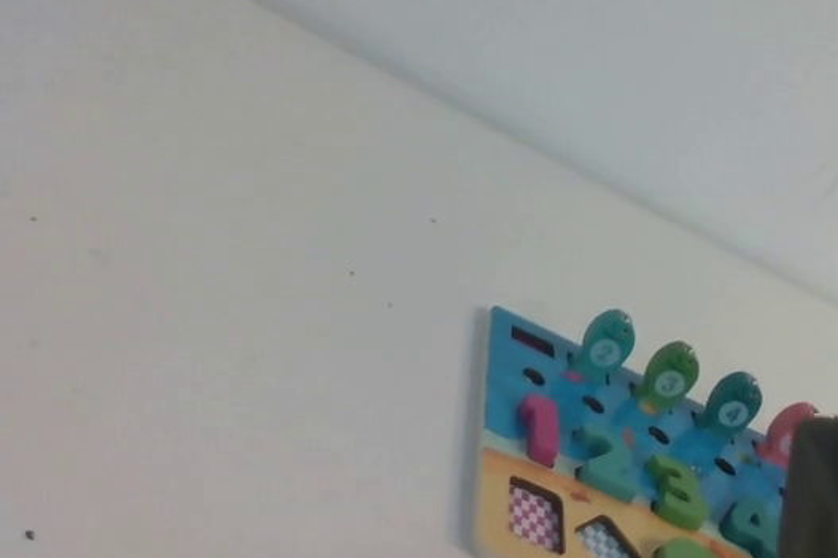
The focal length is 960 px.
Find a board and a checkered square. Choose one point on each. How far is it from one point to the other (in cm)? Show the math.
Board: at (612, 479), depth ~ 39.7 cm
Checkered square: at (535, 520), depth ~ 36.5 cm
Difference in the image plane ~ 3.5 cm
Depth difference = 39.7 - 36.5 = 3.2 cm
Straight-line distance = sqrt(difference in the image plane**2 + depth difference**2) = sqrt(3.5**2 + 3.2**2) = 4.7 cm
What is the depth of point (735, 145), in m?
0.687
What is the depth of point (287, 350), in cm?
37.4
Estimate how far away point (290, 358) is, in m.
0.372
